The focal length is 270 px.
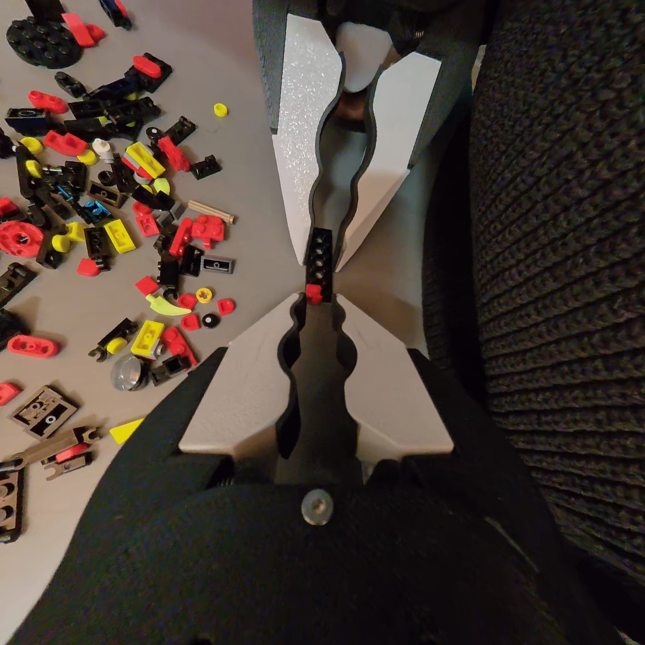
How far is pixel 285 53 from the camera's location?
0.365 feet

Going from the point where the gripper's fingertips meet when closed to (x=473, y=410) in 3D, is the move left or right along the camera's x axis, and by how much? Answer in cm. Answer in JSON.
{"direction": "right", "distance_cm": 4.1}

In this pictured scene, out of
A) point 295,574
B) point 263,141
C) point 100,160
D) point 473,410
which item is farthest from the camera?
point 263,141

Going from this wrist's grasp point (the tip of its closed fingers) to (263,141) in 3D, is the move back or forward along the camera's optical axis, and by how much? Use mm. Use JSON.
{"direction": "forward", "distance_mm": 26}

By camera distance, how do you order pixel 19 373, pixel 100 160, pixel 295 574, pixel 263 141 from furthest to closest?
pixel 263 141
pixel 100 160
pixel 19 373
pixel 295 574

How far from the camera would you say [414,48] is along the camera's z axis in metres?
0.118

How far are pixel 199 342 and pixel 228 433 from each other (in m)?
0.083

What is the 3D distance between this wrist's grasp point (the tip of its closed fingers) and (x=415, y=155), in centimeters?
8.2

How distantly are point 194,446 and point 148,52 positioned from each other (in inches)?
9.51

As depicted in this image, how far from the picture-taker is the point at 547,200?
0.093m

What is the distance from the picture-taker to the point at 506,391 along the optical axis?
4.48 inches

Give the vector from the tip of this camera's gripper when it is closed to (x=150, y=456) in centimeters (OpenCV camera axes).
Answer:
(-3.9, 4.5, -9.1)

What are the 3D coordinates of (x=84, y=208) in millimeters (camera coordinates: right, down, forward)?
(-117, -56, 133)

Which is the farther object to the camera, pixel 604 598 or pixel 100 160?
pixel 100 160

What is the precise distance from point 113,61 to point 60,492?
234 mm

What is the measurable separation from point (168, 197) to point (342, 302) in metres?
0.110

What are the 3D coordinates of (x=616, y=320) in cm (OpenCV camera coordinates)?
(8.2, 0.0, 7.6)

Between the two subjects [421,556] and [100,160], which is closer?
[421,556]

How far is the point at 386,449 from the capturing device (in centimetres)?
6.5

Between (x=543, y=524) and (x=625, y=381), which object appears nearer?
(x=543, y=524)

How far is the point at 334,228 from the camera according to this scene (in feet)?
0.580

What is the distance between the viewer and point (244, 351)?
94 mm

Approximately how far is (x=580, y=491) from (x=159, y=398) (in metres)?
0.167

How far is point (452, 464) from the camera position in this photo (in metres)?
0.061

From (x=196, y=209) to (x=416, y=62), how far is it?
12.5 centimetres

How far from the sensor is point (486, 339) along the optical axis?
12.3cm

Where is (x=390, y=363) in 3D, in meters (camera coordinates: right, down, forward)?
(0.022, 0.014, 0.088)
